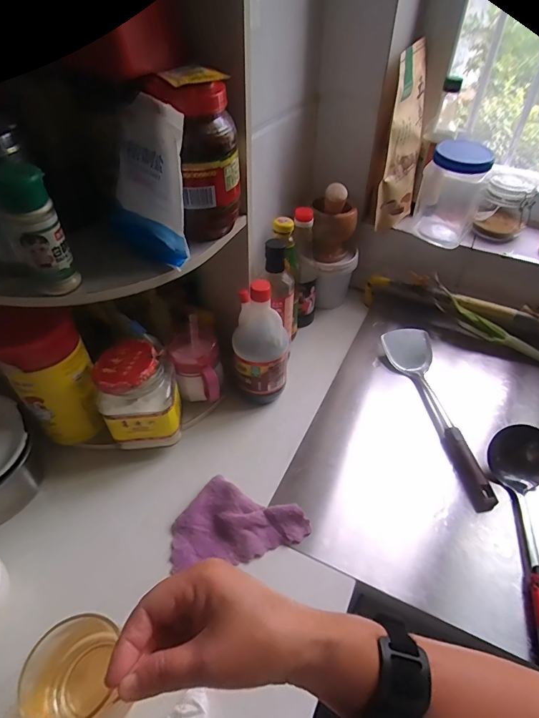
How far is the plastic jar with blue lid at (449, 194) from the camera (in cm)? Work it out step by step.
Opposite edges: (470, 140), (431, 243)
Actual size ≈ 20.9 cm
Size in the image = √((470 − 431)² + (243 − 140)²) = 110 px
Focal length ≈ 410 px
Distance = focal length × actual size / size in the image = 410 × 20.9 / 110 = 77.9 cm
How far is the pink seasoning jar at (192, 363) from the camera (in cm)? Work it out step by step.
Opposite edges: (189, 315), (215, 402)
Actual size ≈ 14.6 cm
Size in the image = √((215 − 189)² + (402 − 315)²) = 91 px
Distance = focal length × actual size / size in the image = 410 × 14.6 / 91 = 65.8 cm
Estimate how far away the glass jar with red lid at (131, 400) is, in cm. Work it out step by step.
Opposite edges: (136, 338), (136, 449)
Actual size ≈ 15.7 cm
Size in the image = 449 − 338 = 111 px
Distance = focal length × actual size / size in the image = 410 × 15.7 / 111 = 58.0 cm
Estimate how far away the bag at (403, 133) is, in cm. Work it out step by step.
Opposite edges: (420, 38), (389, 228)
Actual size ≈ 35.7 cm
Size in the image = √((420 − 389)² + (228 − 38)²) = 193 px
Distance = focal length × actual size / size in the image = 410 × 35.7 / 193 = 75.8 cm
